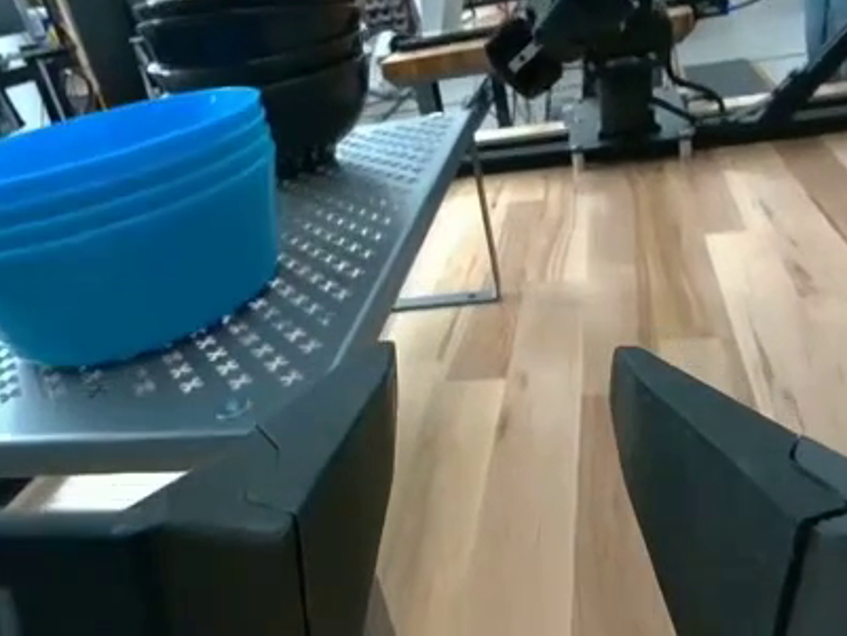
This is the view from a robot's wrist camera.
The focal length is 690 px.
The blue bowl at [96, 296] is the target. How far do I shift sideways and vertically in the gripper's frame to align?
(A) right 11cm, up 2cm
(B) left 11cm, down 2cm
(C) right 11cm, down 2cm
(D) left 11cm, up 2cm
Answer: B
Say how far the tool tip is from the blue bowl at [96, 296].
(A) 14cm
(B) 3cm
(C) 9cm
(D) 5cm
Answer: A
